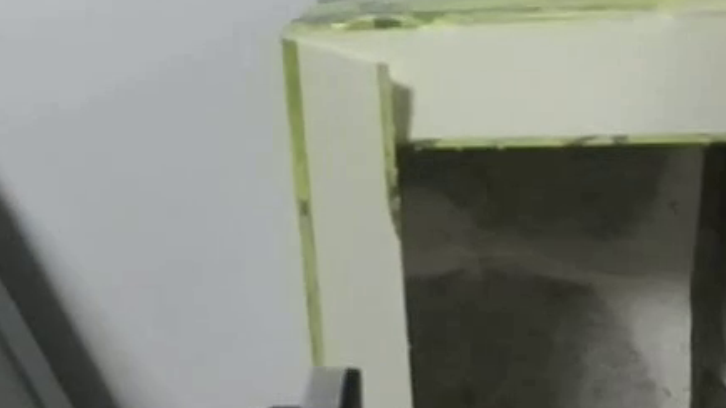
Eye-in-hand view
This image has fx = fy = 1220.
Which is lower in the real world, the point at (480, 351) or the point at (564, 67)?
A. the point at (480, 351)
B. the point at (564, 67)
A
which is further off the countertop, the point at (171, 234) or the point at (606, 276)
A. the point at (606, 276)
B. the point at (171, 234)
A
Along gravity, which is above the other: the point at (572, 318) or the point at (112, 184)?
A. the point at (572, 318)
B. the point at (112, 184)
A
